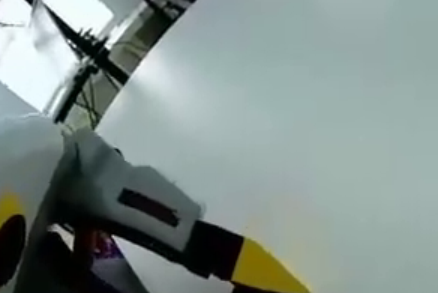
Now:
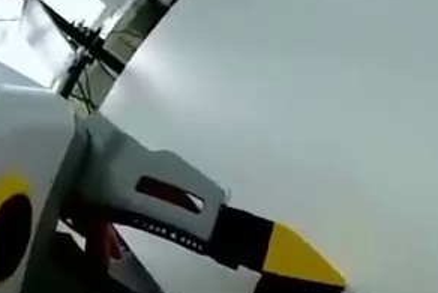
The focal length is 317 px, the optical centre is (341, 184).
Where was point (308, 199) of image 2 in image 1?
[282, 209]
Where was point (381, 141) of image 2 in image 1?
[354, 156]
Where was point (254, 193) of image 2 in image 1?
[234, 203]
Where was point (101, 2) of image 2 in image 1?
[109, 11]
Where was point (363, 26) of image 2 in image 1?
[348, 44]
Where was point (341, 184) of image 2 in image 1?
[313, 196]
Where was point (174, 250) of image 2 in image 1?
[153, 257]
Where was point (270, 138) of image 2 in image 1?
[253, 152]
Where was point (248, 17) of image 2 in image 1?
[244, 33]
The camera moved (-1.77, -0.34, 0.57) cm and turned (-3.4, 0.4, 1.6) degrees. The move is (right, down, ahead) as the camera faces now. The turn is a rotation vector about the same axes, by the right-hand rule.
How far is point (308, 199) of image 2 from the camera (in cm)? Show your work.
In image 1: (282, 209)
Lens distortion: small
With the camera's turn undone = (282, 209) rotated by (3.4, -0.4, -1.6) degrees = (280, 192)
Disparity in x = 280 - 308 = -28 px
Pixels from centre = 280 - 341 = -61 px
Depth = (focal length * move right - pixels from centre * move ahead) / disparity = (317 * (-1.77) - (-61) * 0.57) / (-28) = (-561.09 - (-34.77)) / (-28) = -526.32 / (-28) = 18.8 cm
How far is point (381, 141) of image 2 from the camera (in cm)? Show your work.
In image 1: (354, 156)
Lens distortion: small
With the camera's turn undone = (354, 156) rotated by (3.4, -0.4, -1.6) degrees = (351, 137)
Disparity in x = 351 - 381 = -30 px
Pixels from centre = 351 - 341 = 10 px
Depth = (focal length * move right - pixels from centre * move ahead) / disparity = (317 * (-1.77) - 10 * 0.57) / (-30) = (-561.09 - 5.7) / (-30) = -566.79 / (-30) = 18.9 cm
